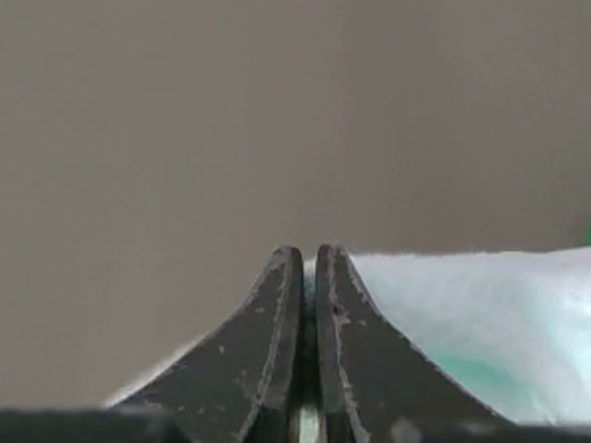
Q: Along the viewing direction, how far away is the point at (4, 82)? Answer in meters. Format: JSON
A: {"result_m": 0.698}
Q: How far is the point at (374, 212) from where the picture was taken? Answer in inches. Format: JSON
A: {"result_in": 20.9}
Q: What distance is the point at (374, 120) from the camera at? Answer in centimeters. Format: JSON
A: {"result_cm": 54.0}
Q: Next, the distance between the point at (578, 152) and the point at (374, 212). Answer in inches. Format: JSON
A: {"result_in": 5.5}
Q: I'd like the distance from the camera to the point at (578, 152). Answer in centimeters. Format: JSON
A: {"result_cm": 47.8}
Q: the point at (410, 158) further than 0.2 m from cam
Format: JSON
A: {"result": true}
